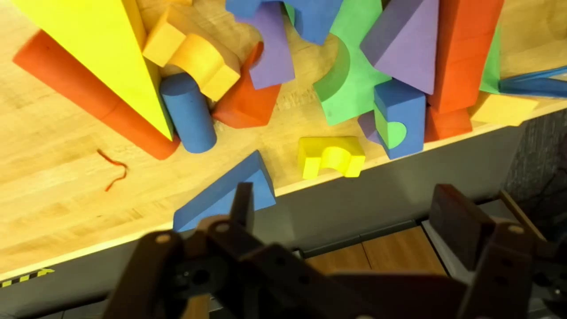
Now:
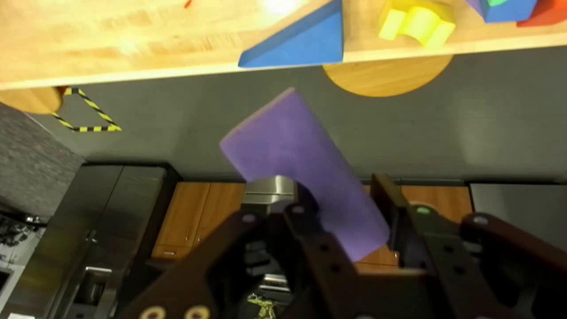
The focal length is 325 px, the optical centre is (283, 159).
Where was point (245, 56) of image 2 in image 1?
[180, 215]
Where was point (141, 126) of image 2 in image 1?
[77, 260]
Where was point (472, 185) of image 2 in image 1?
[423, 222]
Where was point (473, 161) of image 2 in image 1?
[415, 202]
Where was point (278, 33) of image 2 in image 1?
[206, 189]
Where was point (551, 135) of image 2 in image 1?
[469, 163]
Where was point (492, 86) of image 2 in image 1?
hidden
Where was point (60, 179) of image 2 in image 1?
out of view
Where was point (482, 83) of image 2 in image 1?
hidden
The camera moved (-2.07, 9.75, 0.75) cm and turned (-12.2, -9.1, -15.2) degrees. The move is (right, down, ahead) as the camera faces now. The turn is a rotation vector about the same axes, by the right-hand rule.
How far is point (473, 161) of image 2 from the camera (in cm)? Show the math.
Match in image 1: (415, 202)
Lens distortion: small
Corrected for the turn = (415, 202) rotated by (12.2, 9.1, 15.2) degrees = (468, 176)
Disparity in y = 176 - 161 = 15 px
Pixels from centre = 176 - 159 = 17 px
Depth = (focal length * move down - pixels from centre * move ahead) / disparity = (325 * 9.75 - 17 * 0.75) / 15 = (3168.75 - 12.75) / 15 = 3156 / 15 = 210.4 cm
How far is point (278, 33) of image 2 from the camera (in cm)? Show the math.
Match in image 1: (206, 189)
Lens distortion: small
Corrected for the turn = (206, 189) rotated by (12.2, 9.1, 15.2) degrees = (262, 106)
Disparity in y = 106 - 33 = 73 px
Pixels from centre = 106 - 159 = -53 px
Depth = (focal length * move down - pixels from centre * move ahead) / disparity = (325 * 9.75 - (-53) * 0.75) / 73 = (3168.75 - (-39.75)) / 73 = 3208.5 / 73 = 44.0 cm
